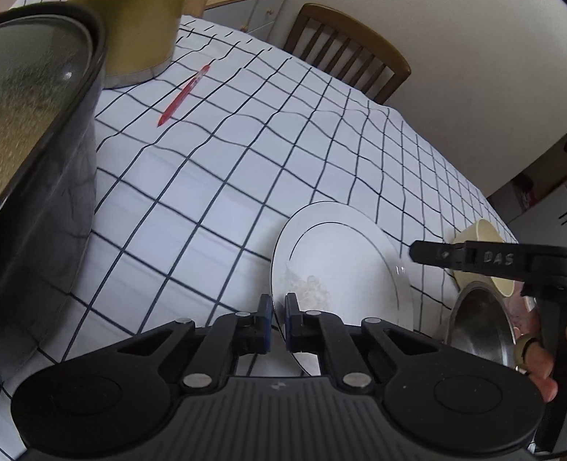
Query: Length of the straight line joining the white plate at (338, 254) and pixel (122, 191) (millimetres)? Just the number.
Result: 174
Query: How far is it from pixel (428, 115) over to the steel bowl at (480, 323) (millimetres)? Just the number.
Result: 972
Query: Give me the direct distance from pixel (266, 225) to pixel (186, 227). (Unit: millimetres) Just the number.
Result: 64
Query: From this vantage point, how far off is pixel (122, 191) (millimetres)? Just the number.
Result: 182
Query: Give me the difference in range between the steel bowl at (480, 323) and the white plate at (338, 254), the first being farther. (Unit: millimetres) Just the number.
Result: 45
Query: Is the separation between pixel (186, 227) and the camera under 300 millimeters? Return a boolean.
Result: true
